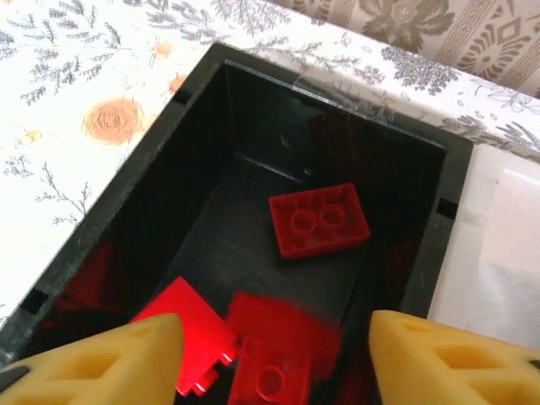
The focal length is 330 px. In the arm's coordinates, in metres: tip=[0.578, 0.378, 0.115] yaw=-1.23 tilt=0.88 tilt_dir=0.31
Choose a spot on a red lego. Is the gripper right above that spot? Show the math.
Red lego: at (321, 221)
Spot straight below the gripper: (271, 337)
Offset right in the picture ≈ 0.029 m
Offset up in the picture ≈ 0.057 m
Picture right, in the arm's axes = (cos(yaw), sin(yaw)) = (cos(-1.23), sin(-1.23)) = (0.334, -0.942)
Picture up, in the arm's axes = (-sin(yaw), cos(yaw)) = (0.942, 0.334)
Move = offset right × picture right + offset up × picture up = 0.029 × (0.334, -0.942) + 0.057 × (0.942, 0.334) = (0.063, -0.008) m
Target = tip + move = (0.578, 0.378) + (0.063, -0.008) = (0.641, 0.370) m
Length of the move = √(0.063² + (-0.008)²) = 0.064 m
Lined up (within 0.02 m)? 0.064 ≥ 0.02, so no
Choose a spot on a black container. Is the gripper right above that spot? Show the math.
Black container: at (239, 139)
Spot straight below the gripper: (271, 337)
Offset right in the picture ≈ -0.017 m
Offset up in the picture ≈ 0.108 m
Picture right, in the arm's axes = (cos(yaw), sin(yaw)) = (cos(-1.23), sin(-1.23)) = (0.334, -0.942)
Picture up, in the arm's axes = (-sin(yaw), cos(yaw)) = (0.942, 0.334)
Move = offset right × picture right + offset up × picture up = -0.017 × (0.334, -0.942) + 0.108 × (0.942, 0.334) = (0.096, 0.052) m
Target = tip + move = (0.578, 0.378) + (0.096, 0.052) = (0.674, 0.430) m
Length of the move = √(0.096² + 0.052²) = 0.109 m
Lined up (within 0.02 m)? 0.109 ≥ 0.02, so no
